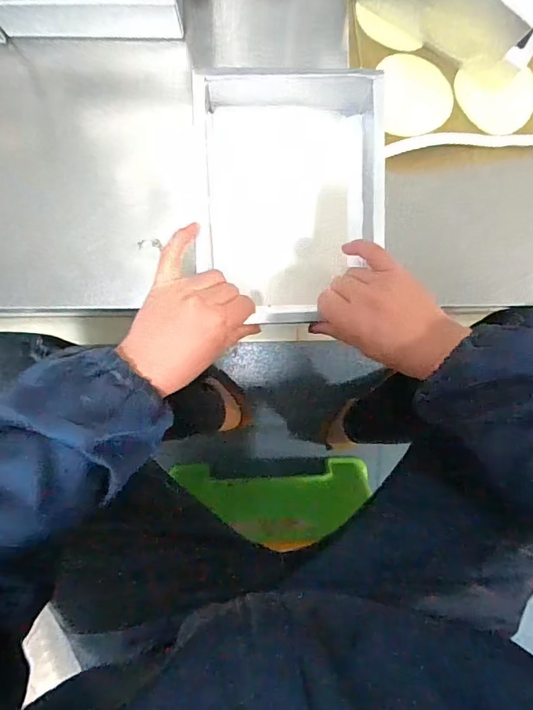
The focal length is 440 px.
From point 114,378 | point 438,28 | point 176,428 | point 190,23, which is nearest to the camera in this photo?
point 114,378

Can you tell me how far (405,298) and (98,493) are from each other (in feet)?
0.939

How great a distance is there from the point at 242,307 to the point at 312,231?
0.410 ft

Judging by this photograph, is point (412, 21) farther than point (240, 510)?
No

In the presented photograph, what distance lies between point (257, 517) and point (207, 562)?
1.137 ft

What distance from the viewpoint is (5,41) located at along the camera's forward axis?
0.413 metres

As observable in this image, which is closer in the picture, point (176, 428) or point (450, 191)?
point (450, 191)

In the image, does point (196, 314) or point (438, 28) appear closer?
point (196, 314)

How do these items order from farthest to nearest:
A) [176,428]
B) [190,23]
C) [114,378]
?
[176,428] → [190,23] → [114,378]

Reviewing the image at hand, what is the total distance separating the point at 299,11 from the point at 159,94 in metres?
0.172

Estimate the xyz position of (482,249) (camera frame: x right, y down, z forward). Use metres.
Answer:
(0.235, -0.114, 0.476)

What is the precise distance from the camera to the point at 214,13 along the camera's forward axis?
18.36 inches

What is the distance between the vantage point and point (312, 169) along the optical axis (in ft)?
1.415

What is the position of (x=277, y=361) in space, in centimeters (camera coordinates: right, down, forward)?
(2.1, 1.4, 80.6)

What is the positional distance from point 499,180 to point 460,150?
5.6 cm

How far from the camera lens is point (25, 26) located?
40.7 cm

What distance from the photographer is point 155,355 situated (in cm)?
33.9

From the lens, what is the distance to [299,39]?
47.2cm

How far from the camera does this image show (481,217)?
1.509 ft

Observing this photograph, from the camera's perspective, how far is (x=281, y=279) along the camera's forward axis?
0.422 m

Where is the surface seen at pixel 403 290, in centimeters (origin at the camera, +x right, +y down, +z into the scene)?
(10.7, -5.0, 34.2)

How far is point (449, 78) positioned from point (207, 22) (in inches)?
10.02

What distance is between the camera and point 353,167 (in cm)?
42.2
